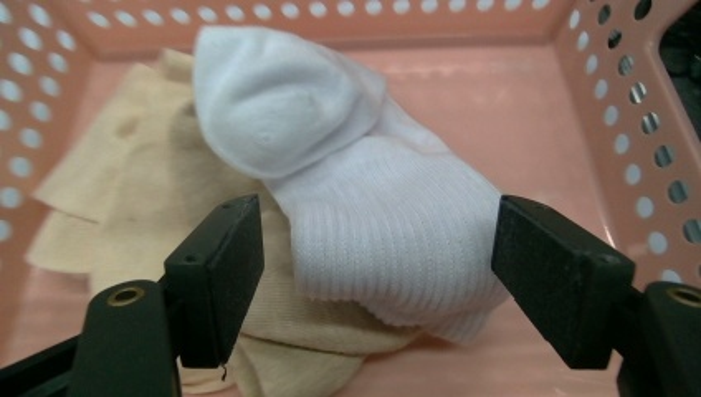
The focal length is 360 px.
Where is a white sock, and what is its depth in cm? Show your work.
Position in the image: (364, 189)
Endpoints: (196, 42), (484, 322)
Apparent span = √((484 − 196)² + (322 − 42)²) = 402 px
Physical span ≈ 13.6 cm
Distance from the camera = focal length × physical span ÷ apparent span = 360 × 13.6 ÷ 402 = 12.2 cm
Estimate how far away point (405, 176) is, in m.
0.129
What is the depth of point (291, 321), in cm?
12.7
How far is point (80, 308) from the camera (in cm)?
15.6
